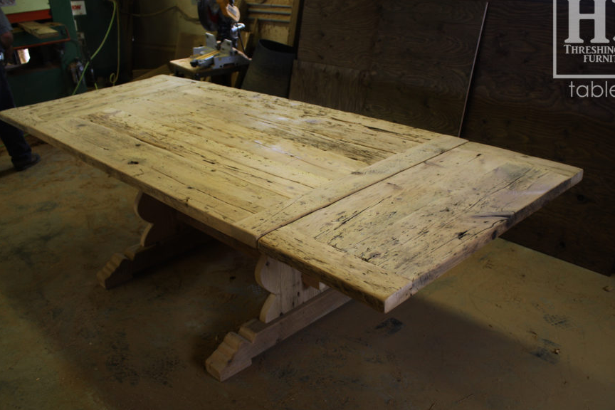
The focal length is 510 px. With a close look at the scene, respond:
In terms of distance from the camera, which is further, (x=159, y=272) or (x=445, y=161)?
(x=159, y=272)

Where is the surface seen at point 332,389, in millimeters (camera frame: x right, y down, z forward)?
(87, 635, 1753)

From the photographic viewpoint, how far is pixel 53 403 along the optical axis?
5.65 ft

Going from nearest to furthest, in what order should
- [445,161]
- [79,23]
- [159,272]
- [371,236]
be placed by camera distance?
[371,236] < [445,161] < [159,272] < [79,23]

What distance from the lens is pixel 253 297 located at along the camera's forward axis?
2.26 metres

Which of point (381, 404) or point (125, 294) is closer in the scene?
point (381, 404)

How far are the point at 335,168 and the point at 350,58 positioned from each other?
5.80ft

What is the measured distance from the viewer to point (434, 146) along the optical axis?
1739 mm

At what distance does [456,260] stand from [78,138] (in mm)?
1415

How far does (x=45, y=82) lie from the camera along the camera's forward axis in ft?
13.4

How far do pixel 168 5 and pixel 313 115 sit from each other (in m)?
3.89

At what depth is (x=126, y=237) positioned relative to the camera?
2.76m

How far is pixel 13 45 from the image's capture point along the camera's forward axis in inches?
144

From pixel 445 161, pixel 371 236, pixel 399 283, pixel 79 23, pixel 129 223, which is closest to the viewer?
pixel 399 283

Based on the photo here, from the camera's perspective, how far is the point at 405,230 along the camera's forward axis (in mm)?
1199

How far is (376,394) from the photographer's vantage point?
5.66 feet

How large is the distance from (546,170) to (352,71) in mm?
1846

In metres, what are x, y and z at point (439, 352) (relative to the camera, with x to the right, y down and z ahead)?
(0.50, 0.56, 1.91)

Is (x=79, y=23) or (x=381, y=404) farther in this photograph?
(x=79, y=23)

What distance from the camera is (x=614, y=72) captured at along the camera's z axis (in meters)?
2.21

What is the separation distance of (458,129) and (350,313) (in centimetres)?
117

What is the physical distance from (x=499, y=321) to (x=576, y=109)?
1.02 meters

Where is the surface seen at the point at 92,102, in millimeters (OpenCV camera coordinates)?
(-961, -457, 2328)
